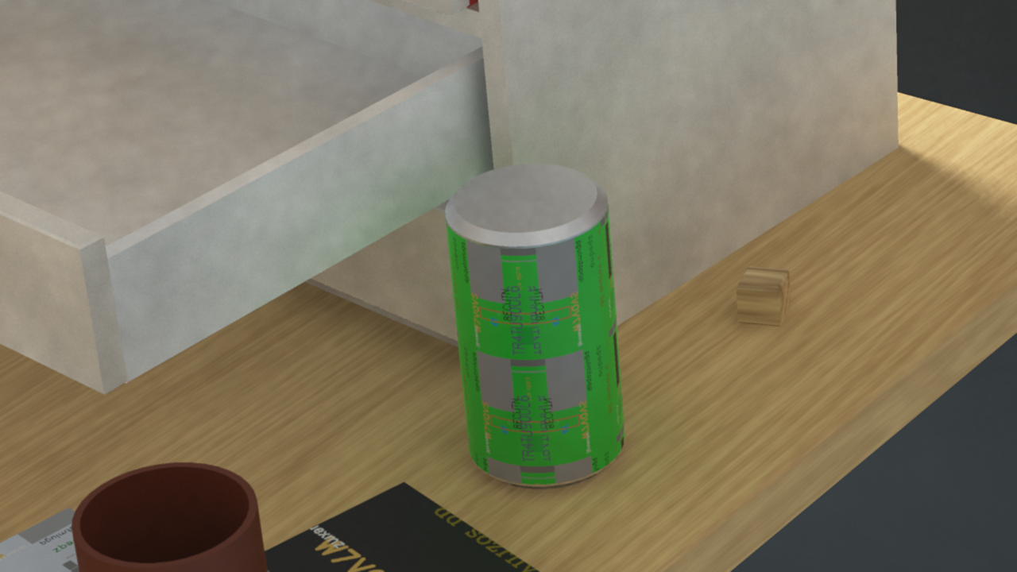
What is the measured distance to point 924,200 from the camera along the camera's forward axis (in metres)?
1.48

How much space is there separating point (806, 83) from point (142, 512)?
44.0 centimetres

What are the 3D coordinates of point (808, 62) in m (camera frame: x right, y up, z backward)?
(0.139, 0.104, -1.454)

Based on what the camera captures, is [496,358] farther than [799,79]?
No

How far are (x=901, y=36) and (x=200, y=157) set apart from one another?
750 millimetres

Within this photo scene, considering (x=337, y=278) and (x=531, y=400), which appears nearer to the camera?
(x=531, y=400)

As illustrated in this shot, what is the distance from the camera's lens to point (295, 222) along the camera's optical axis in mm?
1260

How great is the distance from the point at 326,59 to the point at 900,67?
664mm

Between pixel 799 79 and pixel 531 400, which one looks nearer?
pixel 531 400

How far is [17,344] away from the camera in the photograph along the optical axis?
1.24 metres

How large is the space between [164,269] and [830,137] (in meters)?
0.40

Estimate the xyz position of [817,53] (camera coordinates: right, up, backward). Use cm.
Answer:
(14.4, 10.8, -145.7)

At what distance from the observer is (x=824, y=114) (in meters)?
1.48

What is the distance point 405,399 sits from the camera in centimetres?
136.7

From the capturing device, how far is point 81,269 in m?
1.18

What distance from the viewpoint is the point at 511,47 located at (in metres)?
1.29

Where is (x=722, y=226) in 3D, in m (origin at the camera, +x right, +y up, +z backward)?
(0.099, 0.028, -1.443)

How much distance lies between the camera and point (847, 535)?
2.24 m

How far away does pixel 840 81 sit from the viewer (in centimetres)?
147.8

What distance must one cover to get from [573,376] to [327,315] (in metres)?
0.20

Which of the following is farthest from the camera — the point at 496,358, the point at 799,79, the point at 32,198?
the point at 799,79

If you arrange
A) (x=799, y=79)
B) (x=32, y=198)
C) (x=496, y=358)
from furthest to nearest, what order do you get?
(x=799, y=79) > (x=32, y=198) > (x=496, y=358)
